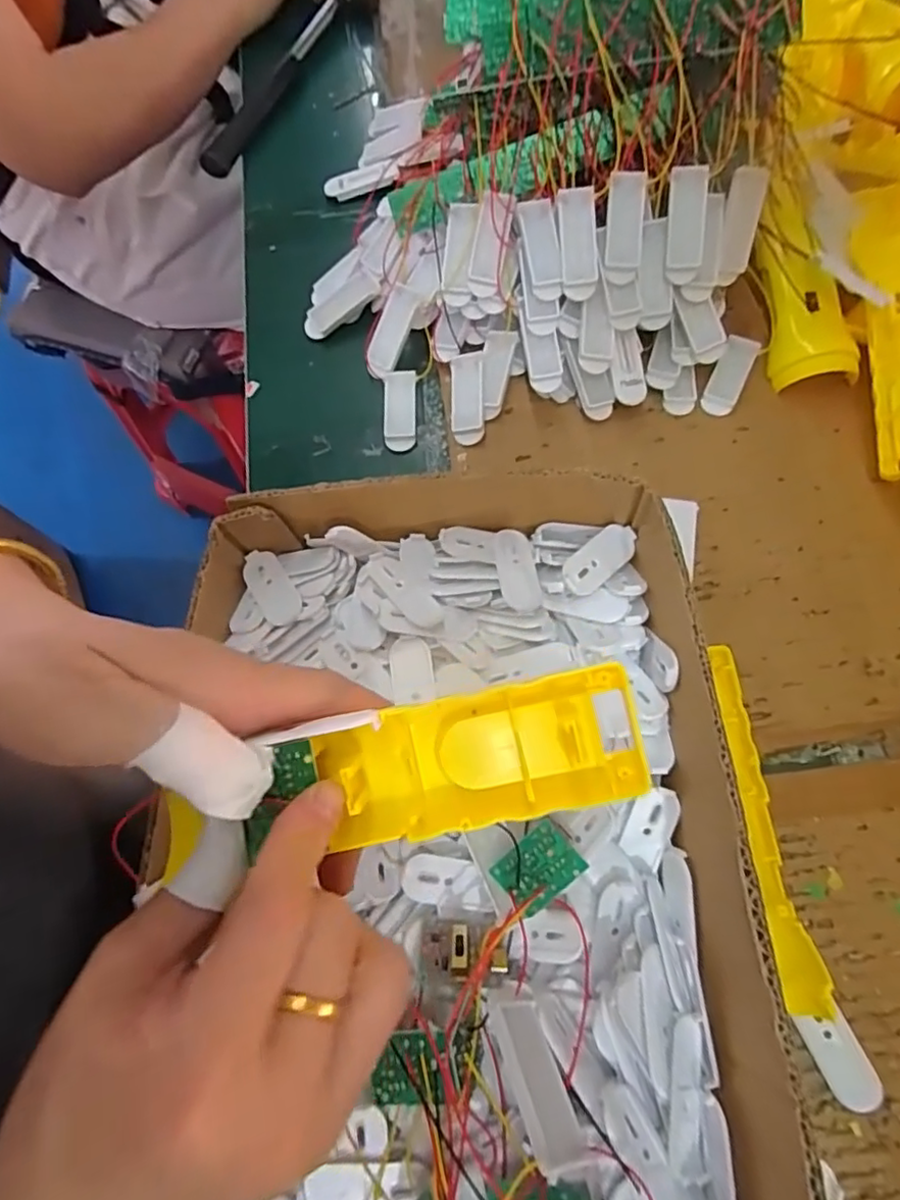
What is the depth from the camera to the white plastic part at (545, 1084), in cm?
22.8
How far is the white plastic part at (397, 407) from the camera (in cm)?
40.6
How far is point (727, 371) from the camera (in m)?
0.390
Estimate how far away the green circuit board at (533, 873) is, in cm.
26.1
